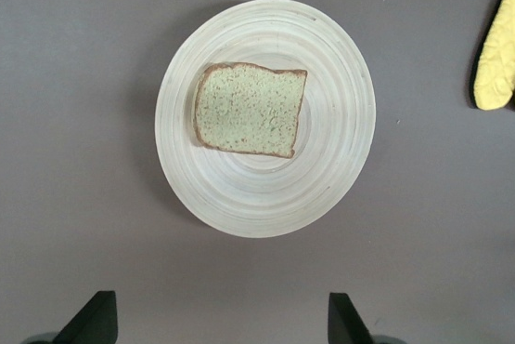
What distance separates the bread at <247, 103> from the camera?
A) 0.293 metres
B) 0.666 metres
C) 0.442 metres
C

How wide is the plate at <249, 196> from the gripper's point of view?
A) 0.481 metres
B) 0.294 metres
B

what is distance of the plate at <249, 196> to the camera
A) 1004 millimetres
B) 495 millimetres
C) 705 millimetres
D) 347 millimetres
B

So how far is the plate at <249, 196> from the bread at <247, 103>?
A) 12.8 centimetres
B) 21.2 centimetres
A

